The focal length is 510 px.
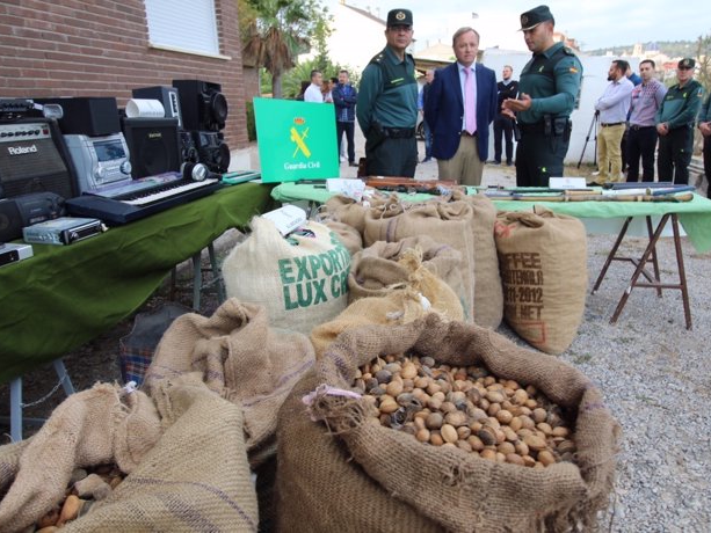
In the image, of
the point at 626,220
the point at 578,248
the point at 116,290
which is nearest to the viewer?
the point at 116,290

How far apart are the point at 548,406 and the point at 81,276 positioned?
1.61 metres

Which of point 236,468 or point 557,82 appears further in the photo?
point 557,82

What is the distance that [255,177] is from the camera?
3472 millimetres

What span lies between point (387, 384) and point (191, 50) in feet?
18.2

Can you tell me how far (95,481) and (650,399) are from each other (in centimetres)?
237

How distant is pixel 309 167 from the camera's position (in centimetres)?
365

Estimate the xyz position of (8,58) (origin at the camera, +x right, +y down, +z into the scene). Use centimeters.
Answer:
(-245, -147, 359)

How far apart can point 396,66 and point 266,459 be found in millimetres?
3312

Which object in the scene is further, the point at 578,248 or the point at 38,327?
the point at 578,248

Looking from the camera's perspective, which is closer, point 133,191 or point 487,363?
point 487,363

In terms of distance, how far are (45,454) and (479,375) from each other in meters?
0.97

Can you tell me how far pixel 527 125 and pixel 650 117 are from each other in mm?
4228

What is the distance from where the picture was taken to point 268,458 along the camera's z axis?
50.9 inches

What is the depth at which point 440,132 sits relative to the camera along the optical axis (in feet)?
13.5

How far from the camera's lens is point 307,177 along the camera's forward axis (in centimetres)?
363

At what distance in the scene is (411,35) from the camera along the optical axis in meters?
3.78

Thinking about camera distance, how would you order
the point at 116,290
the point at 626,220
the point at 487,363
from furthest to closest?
the point at 626,220 > the point at 116,290 > the point at 487,363

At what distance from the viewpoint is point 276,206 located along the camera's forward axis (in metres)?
3.57

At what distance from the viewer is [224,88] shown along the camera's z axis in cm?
637

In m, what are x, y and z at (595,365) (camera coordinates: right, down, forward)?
(1.28, 0.53, 2.70)

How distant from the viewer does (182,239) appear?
7.90ft

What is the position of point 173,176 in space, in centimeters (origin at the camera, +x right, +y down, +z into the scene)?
(-98, -48, 272)
